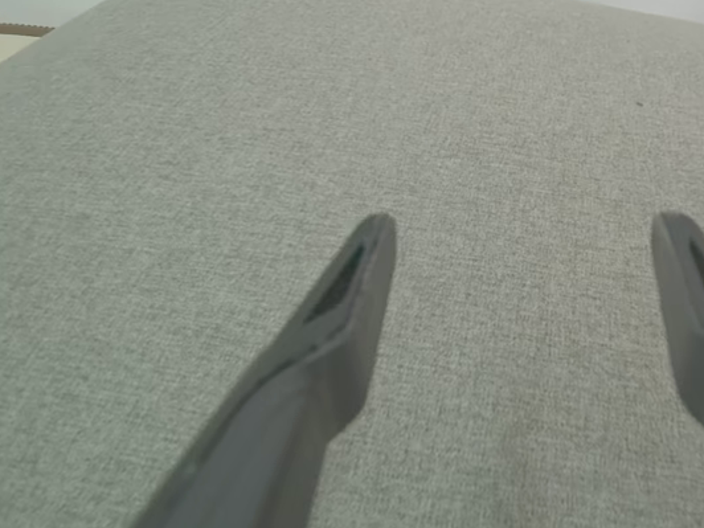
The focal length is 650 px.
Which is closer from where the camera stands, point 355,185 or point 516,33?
point 355,185

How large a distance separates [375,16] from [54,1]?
51.5 centimetres

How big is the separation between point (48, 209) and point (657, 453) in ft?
0.686

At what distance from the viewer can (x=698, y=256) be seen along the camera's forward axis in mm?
84

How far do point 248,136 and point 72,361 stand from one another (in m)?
0.104

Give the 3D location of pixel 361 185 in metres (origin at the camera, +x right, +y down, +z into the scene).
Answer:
(0.003, -0.028, 0.237)

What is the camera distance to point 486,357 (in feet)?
0.610

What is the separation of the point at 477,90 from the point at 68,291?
171 mm

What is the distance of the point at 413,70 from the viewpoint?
29.4 cm

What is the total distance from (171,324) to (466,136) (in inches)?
4.93

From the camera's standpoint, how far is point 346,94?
0.927 feet

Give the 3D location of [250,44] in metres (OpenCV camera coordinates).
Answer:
(-0.050, -0.108, 0.324)

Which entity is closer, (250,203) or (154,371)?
(154,371)

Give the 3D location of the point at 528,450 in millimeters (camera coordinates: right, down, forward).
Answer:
(45, 48, 168)

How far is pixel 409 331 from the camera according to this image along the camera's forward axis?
19.4cm

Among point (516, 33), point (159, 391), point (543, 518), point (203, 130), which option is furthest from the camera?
point (516, 33)

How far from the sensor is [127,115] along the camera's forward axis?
0.934 ft

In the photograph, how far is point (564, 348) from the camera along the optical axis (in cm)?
18.4

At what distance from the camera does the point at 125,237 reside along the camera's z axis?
232 millimetres

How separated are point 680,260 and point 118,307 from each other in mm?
170

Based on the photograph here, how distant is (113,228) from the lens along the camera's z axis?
0.236 m

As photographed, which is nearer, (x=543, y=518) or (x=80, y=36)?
(x=543, y=518)

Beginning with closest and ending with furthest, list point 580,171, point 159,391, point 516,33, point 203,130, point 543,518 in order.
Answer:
point 543,518 → point 159,391 → point 580,171 → point 203,130 → point 516,33
